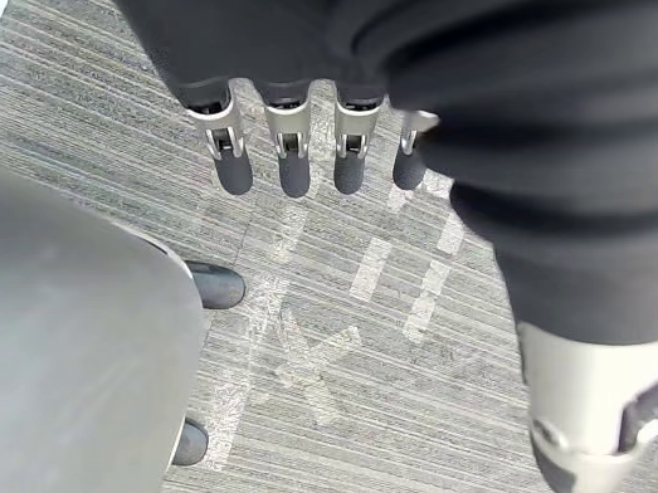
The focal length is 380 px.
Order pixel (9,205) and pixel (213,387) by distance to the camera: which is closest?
pixel (9,205)
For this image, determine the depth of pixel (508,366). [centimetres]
68.9 cm
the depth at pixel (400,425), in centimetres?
65.7 cm
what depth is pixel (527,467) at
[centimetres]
70.7 cm
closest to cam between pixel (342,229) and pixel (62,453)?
pixel (62,453)
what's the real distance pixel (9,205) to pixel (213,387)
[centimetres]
51.6 cm
